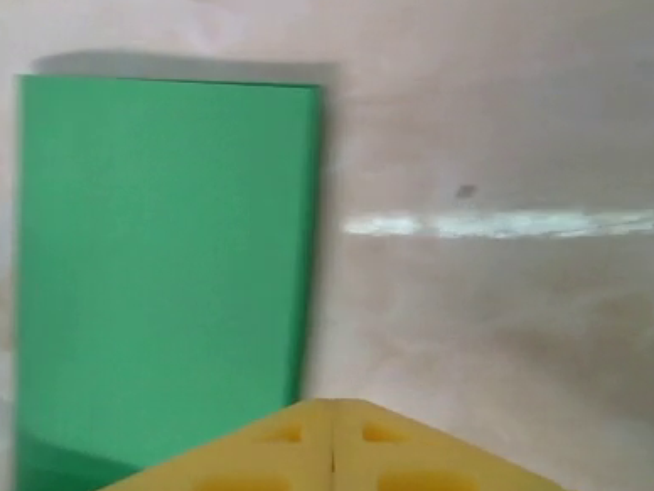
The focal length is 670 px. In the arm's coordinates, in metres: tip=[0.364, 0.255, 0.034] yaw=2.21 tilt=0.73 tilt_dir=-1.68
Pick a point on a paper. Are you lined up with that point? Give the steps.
Paper: at (164, 260)
Where the gripper would land, going straight down: (421, 385)
Gap right in the picture ≈ -0.063 m
Gap up in the picture ≈ 0.019 m
Picture right, in the arm's axes = (cos(yaw), sin(yaw)) = (cos(2.21), sin(2.21)) = (-0.597, 0.803)
Picture up, in the arm's axes = (-sin(yaw), cos(yaw)) = (-0.803, -0.597)
Move = gap right × picture right + gap up × picture up = -0.063 × (-0.597, 0.803) + 0.019 × (-0.803, -0.597) = (0.022, -0.062) m
Goal = tip + move = (0.364, 0.255) + (0.022, -0.062) = (0.386, 0.193) m
Distance to move = √(0.022² + (-0.062)²) = 0.066 m
Lined up (within 0.02 m)? 0.066 ≥ 0.02, so no
